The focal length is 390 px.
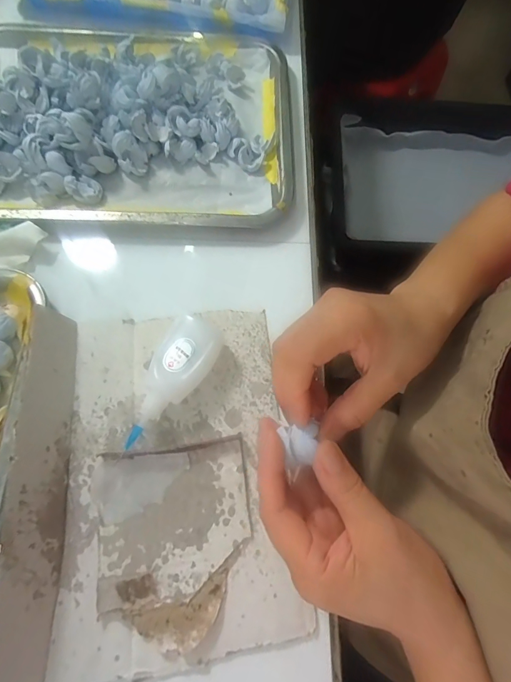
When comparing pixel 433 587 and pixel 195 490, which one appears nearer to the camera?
pixel 433 587

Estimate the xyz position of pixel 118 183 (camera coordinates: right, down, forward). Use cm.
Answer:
(-13.1, -15.2, 37.1)

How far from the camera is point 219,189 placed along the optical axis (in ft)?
1.250

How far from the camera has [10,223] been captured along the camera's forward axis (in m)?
0.350

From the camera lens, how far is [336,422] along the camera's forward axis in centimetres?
23.3

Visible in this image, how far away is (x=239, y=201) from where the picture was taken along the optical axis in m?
0.380

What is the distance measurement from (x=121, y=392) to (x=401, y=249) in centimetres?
42.8

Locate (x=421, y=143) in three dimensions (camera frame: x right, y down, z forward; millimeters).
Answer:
(321, -383, 723)

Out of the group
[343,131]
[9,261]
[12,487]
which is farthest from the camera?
[343,131]

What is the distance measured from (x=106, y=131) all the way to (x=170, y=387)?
0.840ft

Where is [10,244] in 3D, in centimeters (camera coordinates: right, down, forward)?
(-21.0, -8.4, 34.1)

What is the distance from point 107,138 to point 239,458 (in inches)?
12.34

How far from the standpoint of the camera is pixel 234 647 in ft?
0.874

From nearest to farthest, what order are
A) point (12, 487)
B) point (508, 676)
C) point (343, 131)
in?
point (508, 676), point (12, 487), point (343, 131)

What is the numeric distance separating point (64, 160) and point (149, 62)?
13.7 cm

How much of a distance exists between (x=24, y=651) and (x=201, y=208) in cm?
33.8

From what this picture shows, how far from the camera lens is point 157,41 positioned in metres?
0.432

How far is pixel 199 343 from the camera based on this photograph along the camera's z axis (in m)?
0.301

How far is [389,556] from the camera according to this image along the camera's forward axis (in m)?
0.210

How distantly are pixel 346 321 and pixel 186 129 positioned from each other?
28.1 centimetres

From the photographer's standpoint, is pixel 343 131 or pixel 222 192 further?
pixel 343 131

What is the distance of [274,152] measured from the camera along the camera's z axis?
0.385m

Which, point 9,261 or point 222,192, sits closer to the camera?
point 9,261
